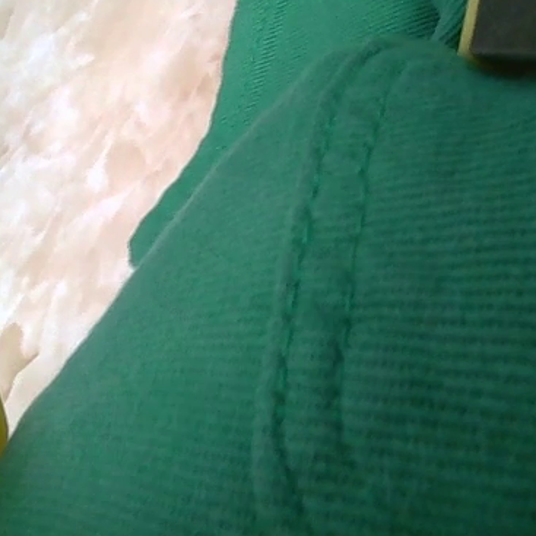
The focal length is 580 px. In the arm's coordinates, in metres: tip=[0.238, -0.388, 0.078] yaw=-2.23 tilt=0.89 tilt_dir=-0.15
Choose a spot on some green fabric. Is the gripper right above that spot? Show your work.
Green fabric: at (488, 390)
Going straight down, the gripper lands at: (293, 404)
Error right in the picture ≈ 0.040 m
Error up in the picture ≈ 0.004 m
Picture right, in the arm's axes = (cos(yaw), sin(yaw)) = (cos(-2.23), sin(-2.23)) = (-0.612, -0.790)
Picture up, in the arm's axes = (-sin(yaw), cos(yaw)) = (0.790, -0.612)
Move = error right · picture right + error up · picture up = 0.040 · (-0.612, -0.790) + 0.004 · (0.790, -0.612) = (-0.021, -0.034) m
New position = tip + move = (0.238, -0.388) + (-0.021, -0.034) = (0.217, -0.422) m
Distance to move = √((-0.021)² + (-0.034)²) = 0.040 m
Lined up (within 0.02 m)? 0.040 ≥ 0.02, so no
